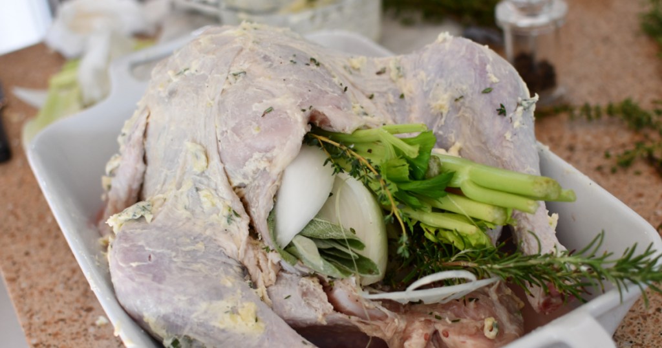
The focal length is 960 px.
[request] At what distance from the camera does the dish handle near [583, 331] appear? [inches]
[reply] 20.7 inches
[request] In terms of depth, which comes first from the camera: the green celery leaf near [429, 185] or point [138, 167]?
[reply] the green celery leaf near [429, 185]
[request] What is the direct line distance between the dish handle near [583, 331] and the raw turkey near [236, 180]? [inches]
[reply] 9.2 inches
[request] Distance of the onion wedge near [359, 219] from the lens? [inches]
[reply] 23.7 inches
